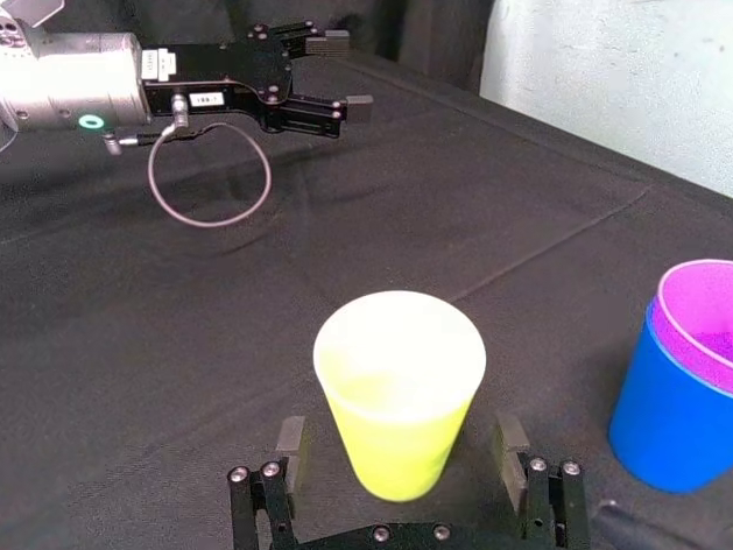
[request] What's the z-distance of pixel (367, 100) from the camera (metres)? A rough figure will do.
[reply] 0.31m.
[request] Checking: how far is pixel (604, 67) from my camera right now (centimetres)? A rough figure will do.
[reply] 71cm.
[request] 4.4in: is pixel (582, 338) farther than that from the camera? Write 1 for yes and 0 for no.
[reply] 1
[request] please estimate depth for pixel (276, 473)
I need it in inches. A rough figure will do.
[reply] 6in.
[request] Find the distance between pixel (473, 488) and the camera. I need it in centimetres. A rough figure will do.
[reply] 21cm.
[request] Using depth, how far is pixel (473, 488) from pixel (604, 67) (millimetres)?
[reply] 730mm.
